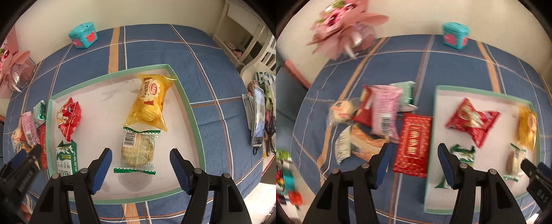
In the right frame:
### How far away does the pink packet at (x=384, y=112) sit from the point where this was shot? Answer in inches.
The camera is 6.5 in from the pink packet at (x=384, y=112).

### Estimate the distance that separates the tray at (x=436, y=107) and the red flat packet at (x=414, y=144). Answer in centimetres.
It comes to 8.6 cm.

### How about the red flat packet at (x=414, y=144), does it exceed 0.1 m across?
No

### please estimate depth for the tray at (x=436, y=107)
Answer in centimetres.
Roughly 20.7 cm from the viewpoint.

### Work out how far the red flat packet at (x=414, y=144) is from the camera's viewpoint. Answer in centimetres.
Estimated at 17.9 cm.

